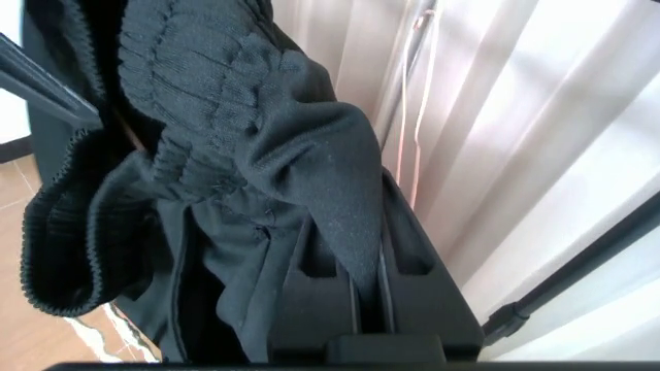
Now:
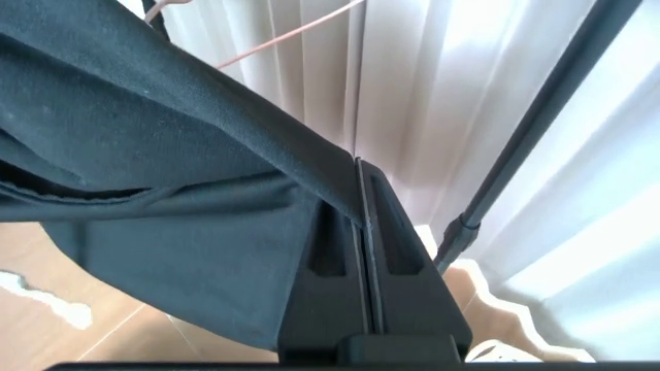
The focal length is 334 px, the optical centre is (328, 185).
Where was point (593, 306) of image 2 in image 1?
out of view
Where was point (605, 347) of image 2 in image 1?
out of view
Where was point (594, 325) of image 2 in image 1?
out of view
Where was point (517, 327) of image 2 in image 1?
out of view
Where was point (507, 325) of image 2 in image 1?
out of view
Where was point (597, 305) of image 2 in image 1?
out of view
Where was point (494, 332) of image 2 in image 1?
out of view
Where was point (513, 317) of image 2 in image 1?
out of view
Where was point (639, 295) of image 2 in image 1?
out of view
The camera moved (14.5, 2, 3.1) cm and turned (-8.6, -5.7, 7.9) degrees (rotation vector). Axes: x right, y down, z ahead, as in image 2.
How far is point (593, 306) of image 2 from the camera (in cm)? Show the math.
In image 1: out of view, so can't triangulate
Depth by eye ≈ 89.3 cm
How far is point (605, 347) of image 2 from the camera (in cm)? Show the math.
In image 1: out of view, so can't triangulate
Depth by eye ≈ 96.6 cm
